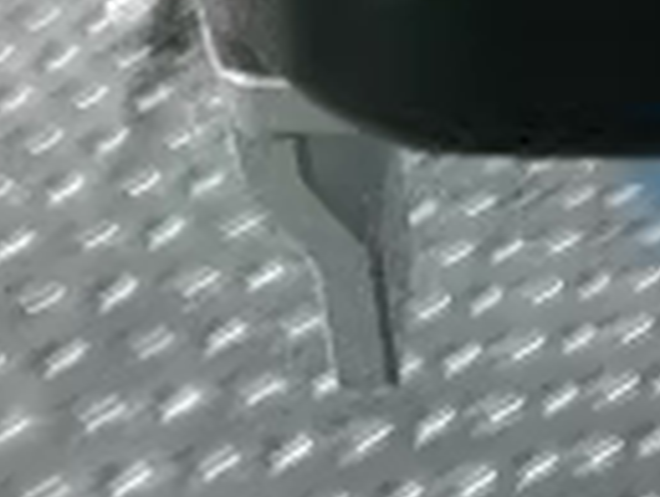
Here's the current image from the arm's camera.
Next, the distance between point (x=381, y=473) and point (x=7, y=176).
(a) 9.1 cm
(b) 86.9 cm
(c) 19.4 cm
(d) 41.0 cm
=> (a) 9.1 cm
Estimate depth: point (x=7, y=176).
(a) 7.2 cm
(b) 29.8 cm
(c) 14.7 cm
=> (b) 29.8 cm
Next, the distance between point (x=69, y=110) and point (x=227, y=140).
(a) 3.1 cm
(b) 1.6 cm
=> (a) 3.1 cm
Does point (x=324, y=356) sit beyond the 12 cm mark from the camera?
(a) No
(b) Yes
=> (b) Yes
